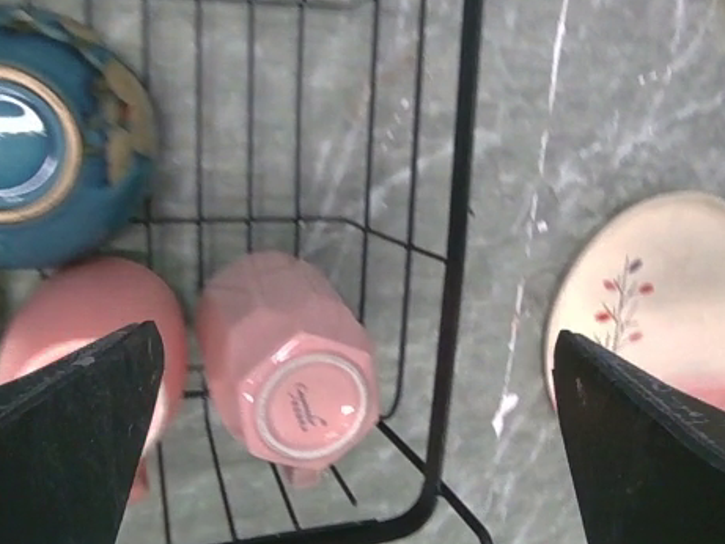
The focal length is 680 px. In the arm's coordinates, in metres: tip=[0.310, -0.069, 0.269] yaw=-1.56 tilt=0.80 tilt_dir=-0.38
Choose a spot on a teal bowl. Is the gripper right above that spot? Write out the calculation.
Teal bowl: at (8, 117)
Where the gripper would land: (211, 227)
Error right in the picture ≈ -0.086 m
Error up in the picture ≈ 0.055 m
Picture right, in the arm's axes = (cos(yaw), sin(yaw)) = (cos(-1.56), sin(-1.56)) = (0.011, -1.000)
Picture up, in the arm's axes = (-sin(yaw), cos(yaw)) = (1.000, 0.011)
Move = error right × picture right + error up × picture up = -0.086 × (0.011, -1.000) + 0.055 × (1.000, 0.011) = (0.054, 0.087) m
New position = tip + move = (0.310, -0.069) + (0.054, 0.087) = (0.364, 0.018) m
Length of the move = √(0.054² + 0.087²) = 0.102 m
Lined up (within 0.02 m)? 0.102 ≥ 0.02, so no
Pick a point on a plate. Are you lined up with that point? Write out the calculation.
Plate: at (670, 286)
Where the gripper would land: (211, 227)
Error right in the picture ≈ 0.326 m
Error up in the picture ≈ -0.054 m
Picture right, in the arm's axes = (cos(yaw), sin(yaw)) = (cos(-1.56), sin(-1.56)) = (0.011, -1.000)
Picture up, in the arm's axes = (-sin(yaw), cos(yaw)) = (1.000, 0.011)
Move = error right × picture right + error up × picture up = 0.326 × (0.011, -1.000) + (-0.054) × (1.000, 0.011) = (-0.050, -0.327) m
New position = tip + move = (0.310, -0.069) + (-0.050, -0.327) = (0.260, -0.396) m
Length of the move = √((-0.050)² + (-0.327)²) = 0.331 m
Lined up (within 0.02 m)? 0.331 ≥ 0.02, so no
